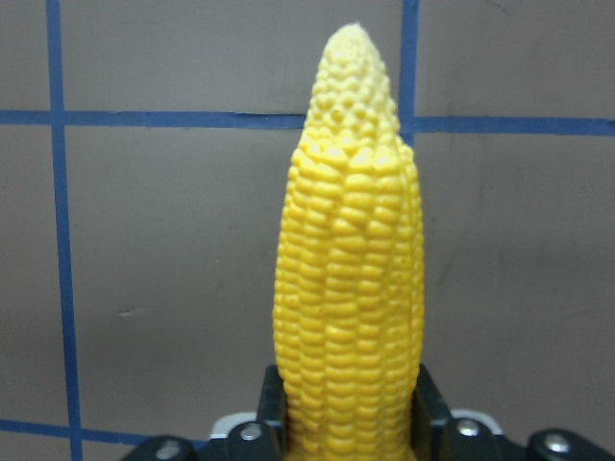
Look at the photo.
depth of the point at column 32, row 365
Answer in inches. Tell me briefly.
The point at column 32, row 365 has a depth from the camera of 13.1 inches.
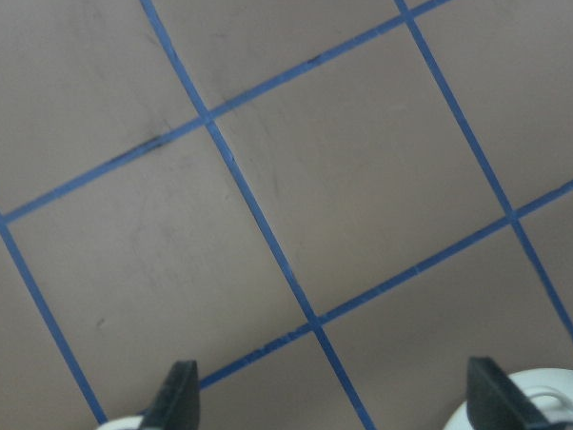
depth of the point at column 25, row 18
Answer in inches. Tell me briefly.
The point at column 25, row 18 has a depth from the camera of 18.1 inches.
